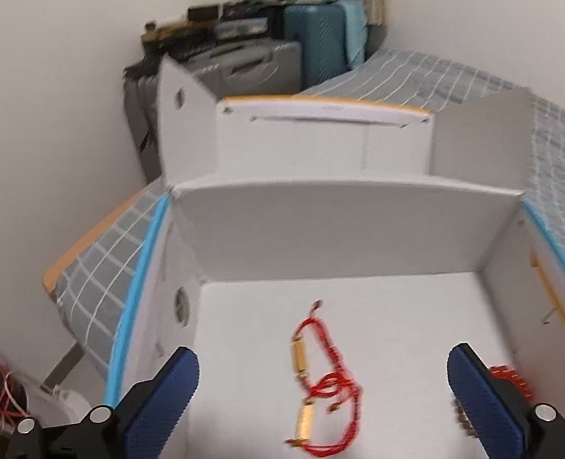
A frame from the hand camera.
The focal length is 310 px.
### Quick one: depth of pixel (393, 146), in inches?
roughly 18.0 in

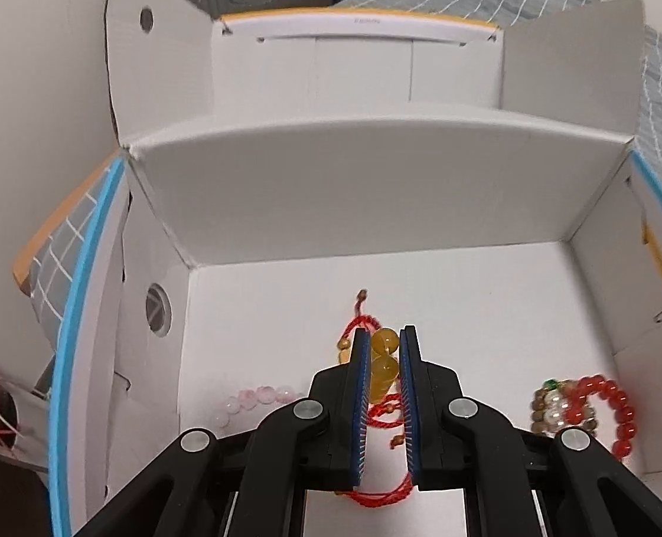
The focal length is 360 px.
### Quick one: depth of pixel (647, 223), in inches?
roughly 6.9 in

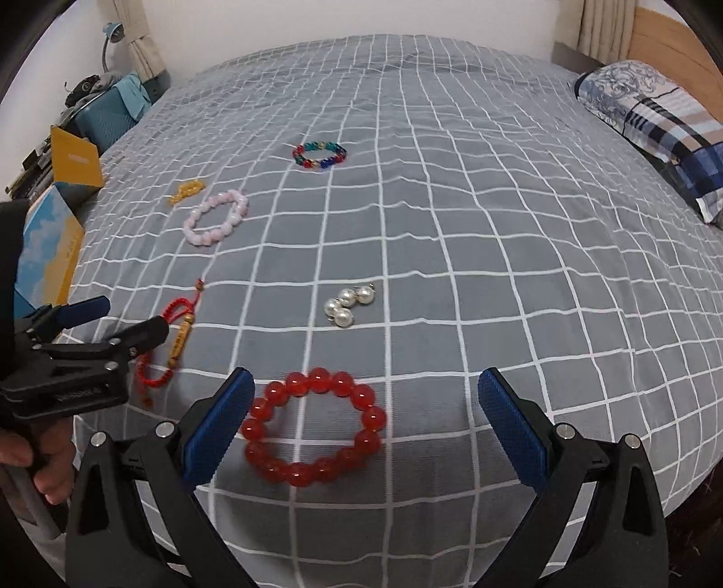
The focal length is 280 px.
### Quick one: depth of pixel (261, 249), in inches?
roughly 8.5 in

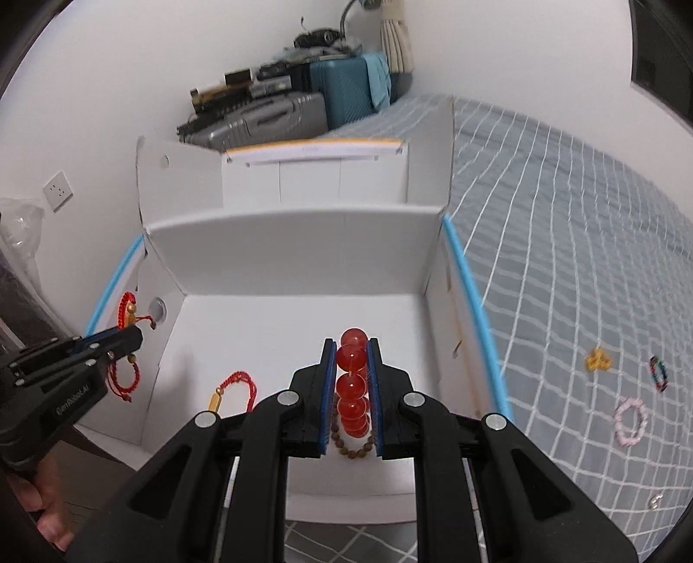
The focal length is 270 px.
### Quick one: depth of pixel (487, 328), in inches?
roughly 6.0 in

